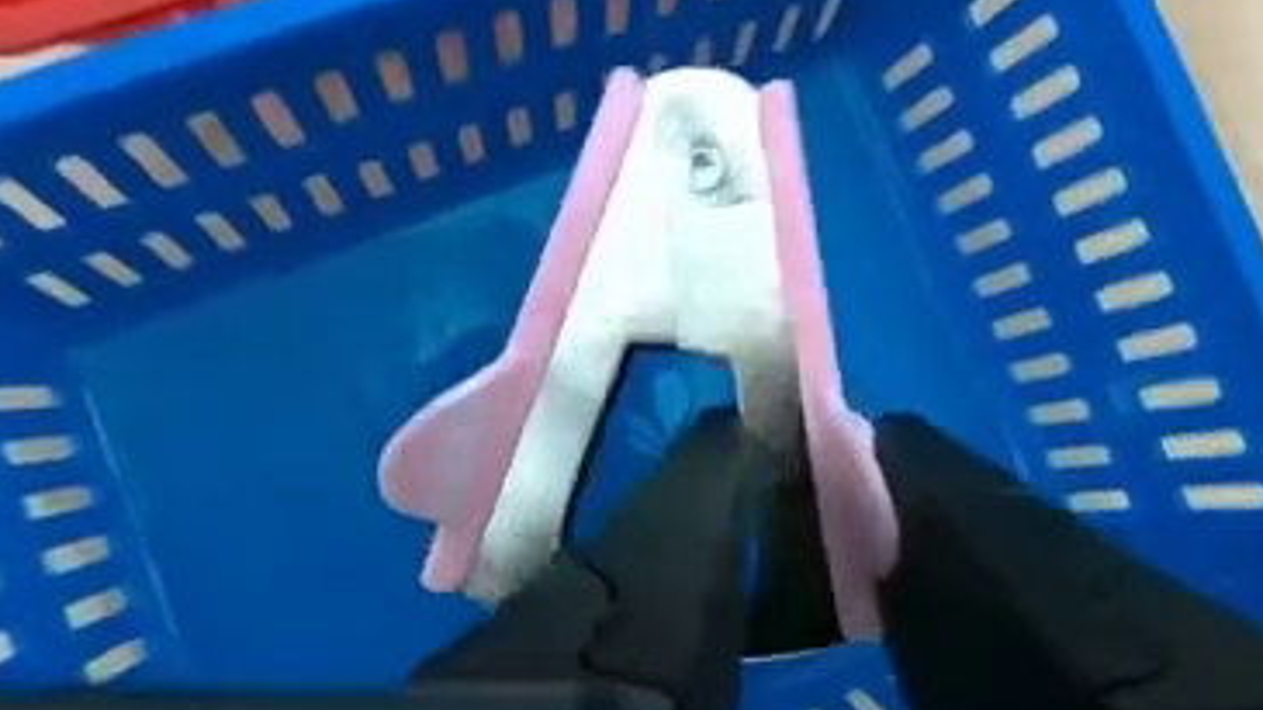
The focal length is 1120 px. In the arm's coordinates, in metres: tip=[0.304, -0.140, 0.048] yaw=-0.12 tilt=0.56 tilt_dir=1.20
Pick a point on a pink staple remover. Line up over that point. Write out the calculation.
Pink staple remover: at (645, 292)
Where the gripper would land: (816, 460)
Offset right in the picture ≈ -0.018 m
Offset up in the picture ≈ 0.015 m
Picture right, in the arm's axes = (cos(yaw), sin(yaw)) = (cos(-0.12), sin(-0.12)) = (0.993, -0.120)
Picture up, in the arm's axes = (-sin(yaw), cos(yaw)) = (0.120, 0.993)
Move = offset right × picture right + offset up × picture up = -0.018 × (0.993, -0.120) + 0.015 × (0.120, 0.993) = (-0.016, 0.017) m
Target = tip + move = (0.304, -0.140) + (-0.016, 0.017) = (0.288, -0.123) m
Distance to move = √((-0.016)² + 0.017²) = 0.023 m
Lined up already (within 0.02 m)? 0.023 ≥ 0.02, so no
